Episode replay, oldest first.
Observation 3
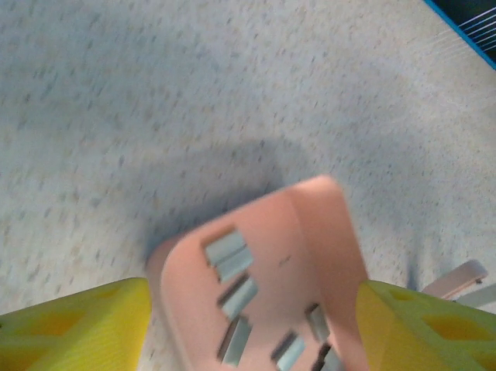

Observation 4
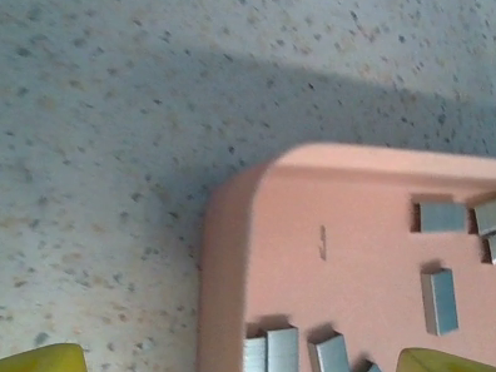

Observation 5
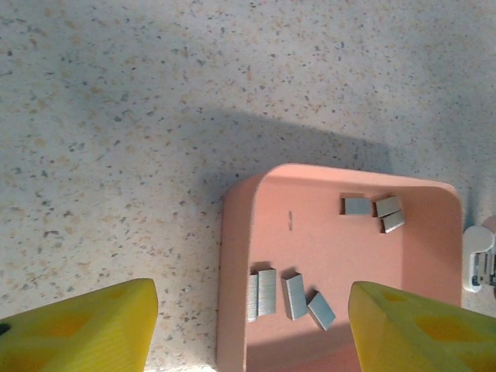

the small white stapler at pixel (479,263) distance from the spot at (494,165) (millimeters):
126
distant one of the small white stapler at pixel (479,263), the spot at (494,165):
spot at (494,165)
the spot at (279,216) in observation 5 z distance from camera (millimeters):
190
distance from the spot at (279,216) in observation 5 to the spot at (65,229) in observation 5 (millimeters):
117
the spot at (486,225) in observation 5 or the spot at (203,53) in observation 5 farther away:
spot at (486,225) in observation 5
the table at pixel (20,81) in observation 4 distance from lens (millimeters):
135
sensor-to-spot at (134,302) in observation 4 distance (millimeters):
149
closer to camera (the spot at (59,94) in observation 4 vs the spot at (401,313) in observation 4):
spot at (59,94) in observation 4
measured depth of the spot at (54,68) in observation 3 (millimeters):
149
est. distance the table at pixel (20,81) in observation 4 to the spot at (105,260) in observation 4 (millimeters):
57
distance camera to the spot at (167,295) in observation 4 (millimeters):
154
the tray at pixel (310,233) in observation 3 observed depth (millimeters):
229
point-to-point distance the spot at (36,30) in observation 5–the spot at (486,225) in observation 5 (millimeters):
377
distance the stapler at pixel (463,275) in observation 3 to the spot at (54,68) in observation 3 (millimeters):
346
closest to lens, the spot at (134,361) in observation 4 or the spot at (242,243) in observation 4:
spot at (242,243) in observation 4
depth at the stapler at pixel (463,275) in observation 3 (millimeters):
270
